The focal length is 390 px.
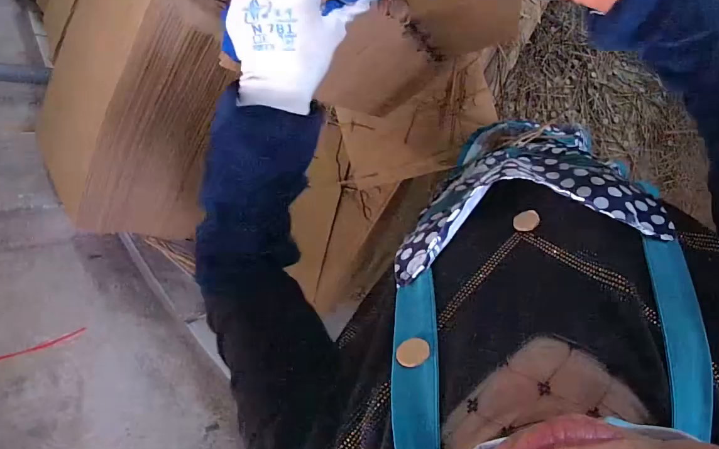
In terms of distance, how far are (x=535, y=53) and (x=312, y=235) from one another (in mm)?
930

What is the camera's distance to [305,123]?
0.313 meters

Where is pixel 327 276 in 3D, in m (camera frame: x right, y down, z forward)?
(-0.064, 0.103, 0.764)

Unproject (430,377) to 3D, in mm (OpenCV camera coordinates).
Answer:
(40, 90, 209)

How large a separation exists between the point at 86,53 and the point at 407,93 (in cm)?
58.1

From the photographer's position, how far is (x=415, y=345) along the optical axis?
0.228m

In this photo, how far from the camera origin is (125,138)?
2.085 feet

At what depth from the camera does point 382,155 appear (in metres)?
0.651

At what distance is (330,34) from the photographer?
0.269 meters

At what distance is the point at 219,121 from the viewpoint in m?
0.296

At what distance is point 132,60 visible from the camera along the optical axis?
0.530 m

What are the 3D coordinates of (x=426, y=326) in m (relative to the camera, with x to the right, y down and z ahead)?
(0.042, 0.066, 0.240)

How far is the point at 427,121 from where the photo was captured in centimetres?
60.1

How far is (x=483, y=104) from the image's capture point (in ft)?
1.883
